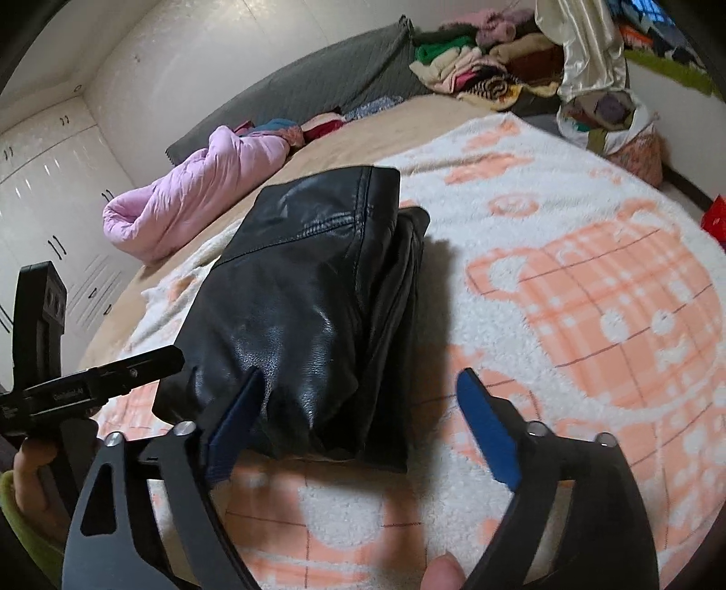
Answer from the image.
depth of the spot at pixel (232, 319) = 169 millimetres.
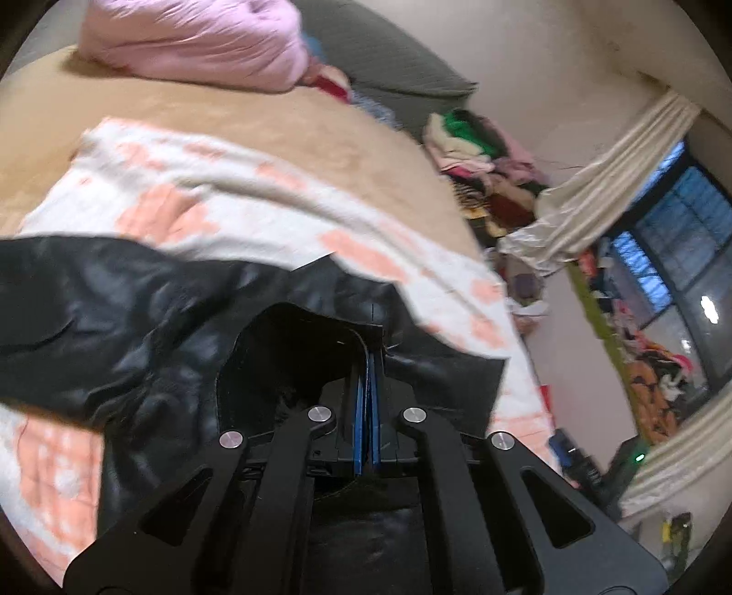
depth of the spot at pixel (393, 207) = 712 millimetres.
